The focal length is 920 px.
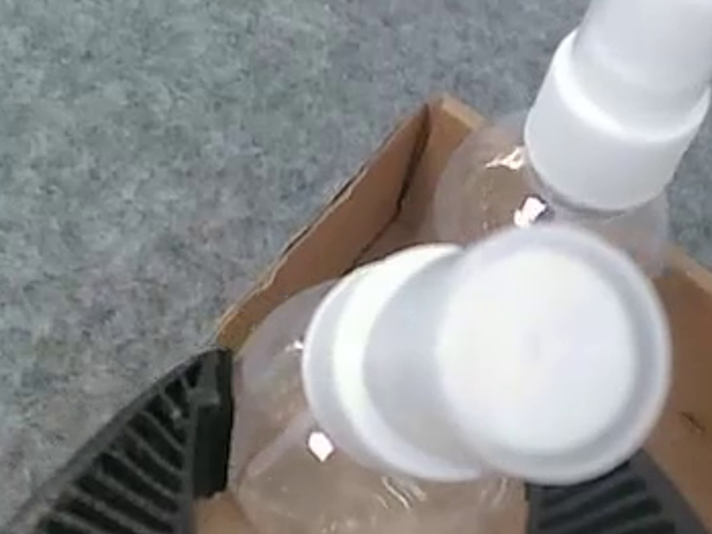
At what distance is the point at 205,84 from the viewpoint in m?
0.34

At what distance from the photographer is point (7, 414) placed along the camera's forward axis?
265 mm

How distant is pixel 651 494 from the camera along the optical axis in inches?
3.94

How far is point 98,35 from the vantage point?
0.34 metres

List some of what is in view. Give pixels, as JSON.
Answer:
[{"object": "capped bottle", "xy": [631, 56]}]

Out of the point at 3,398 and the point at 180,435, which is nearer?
the point at 180,435

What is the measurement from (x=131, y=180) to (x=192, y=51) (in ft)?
0.20

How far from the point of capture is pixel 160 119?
1.087 ft

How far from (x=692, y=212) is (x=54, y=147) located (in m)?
0.23

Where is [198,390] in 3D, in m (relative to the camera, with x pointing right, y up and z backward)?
(-0.020, -0.016, -0.123)

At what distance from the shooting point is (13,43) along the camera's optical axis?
0.34 meters

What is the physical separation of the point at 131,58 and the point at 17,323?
0.367 feet

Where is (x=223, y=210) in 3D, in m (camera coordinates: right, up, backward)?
(-0.046, 0.019, -0.320)

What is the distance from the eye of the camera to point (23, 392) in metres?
0.27

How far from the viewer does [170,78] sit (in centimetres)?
34.0

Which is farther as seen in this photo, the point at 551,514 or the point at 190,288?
the point at 190,288

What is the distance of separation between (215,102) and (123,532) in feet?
0.85

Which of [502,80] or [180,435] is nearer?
[180,435]
